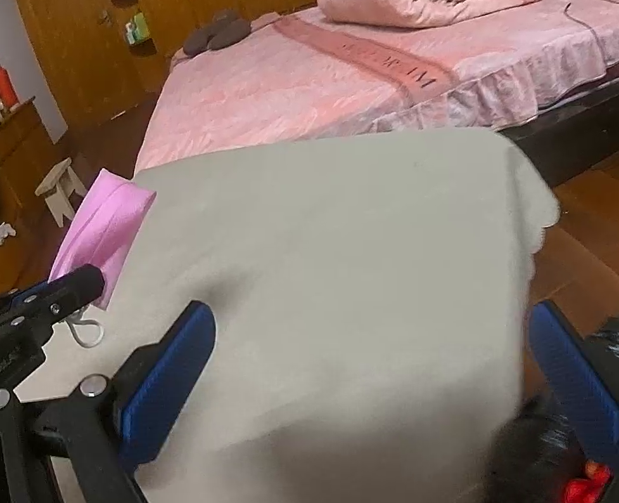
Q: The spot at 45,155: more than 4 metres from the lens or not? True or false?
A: false
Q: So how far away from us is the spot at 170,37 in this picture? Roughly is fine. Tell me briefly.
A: That's 2.7 metres.
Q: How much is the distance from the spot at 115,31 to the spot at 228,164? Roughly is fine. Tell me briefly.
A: 3.4 metres or so.
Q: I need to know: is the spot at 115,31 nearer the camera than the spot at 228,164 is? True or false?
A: false
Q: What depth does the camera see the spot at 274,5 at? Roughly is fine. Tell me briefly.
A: Approximately 2.7 metres.
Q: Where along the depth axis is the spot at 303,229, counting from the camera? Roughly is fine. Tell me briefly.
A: Its depth is about 0.4 metres.
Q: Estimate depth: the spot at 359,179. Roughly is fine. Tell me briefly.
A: That's 0.4 metres.
